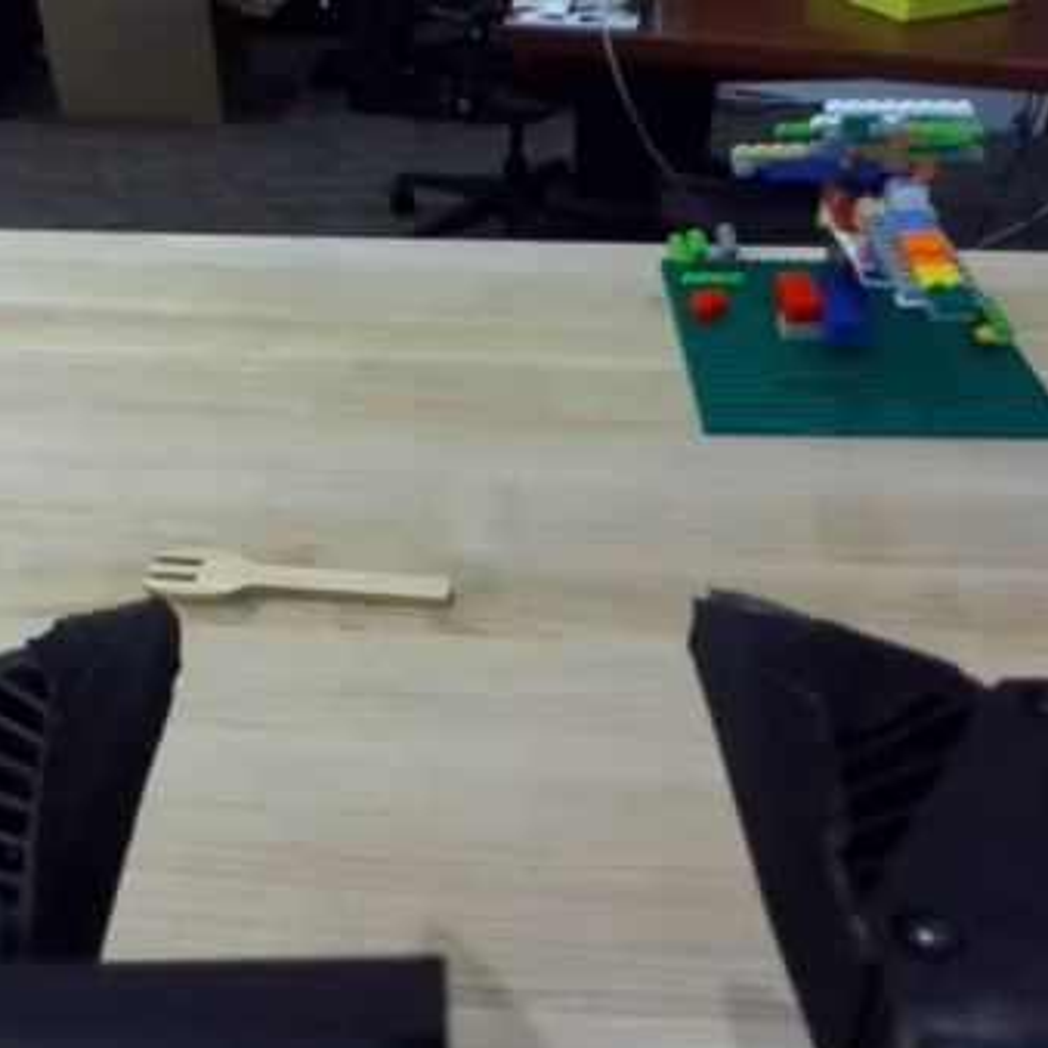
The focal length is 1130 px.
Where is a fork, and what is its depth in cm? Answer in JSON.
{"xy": [295, 579], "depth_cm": 41.8}
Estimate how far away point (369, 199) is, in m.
2.51
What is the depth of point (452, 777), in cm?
35.8
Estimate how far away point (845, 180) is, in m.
0.53
